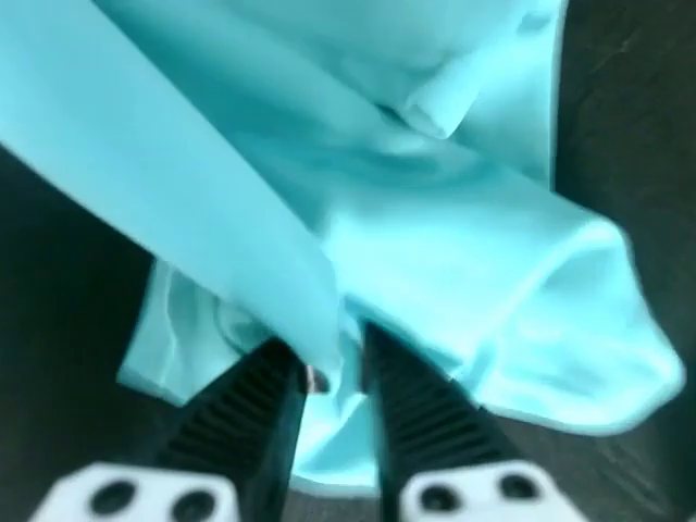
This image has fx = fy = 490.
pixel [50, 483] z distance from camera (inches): 7.9
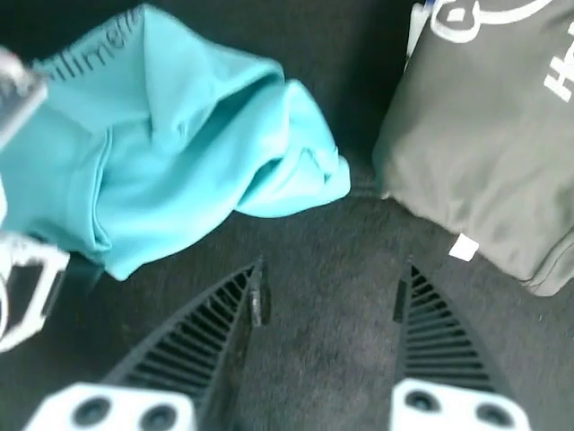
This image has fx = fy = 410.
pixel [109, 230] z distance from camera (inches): 10.3
